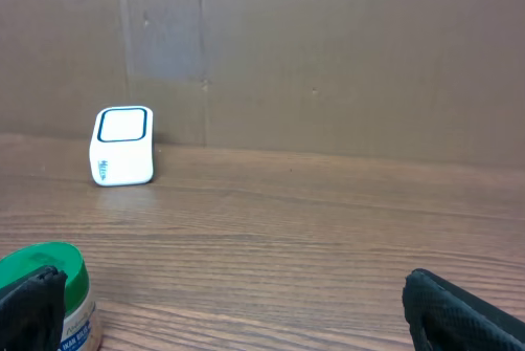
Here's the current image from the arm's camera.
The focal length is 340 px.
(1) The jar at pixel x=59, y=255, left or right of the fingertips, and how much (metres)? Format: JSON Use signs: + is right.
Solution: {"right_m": -0.140}
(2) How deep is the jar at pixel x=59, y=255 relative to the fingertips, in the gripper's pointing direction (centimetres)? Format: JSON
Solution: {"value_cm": 13.0}
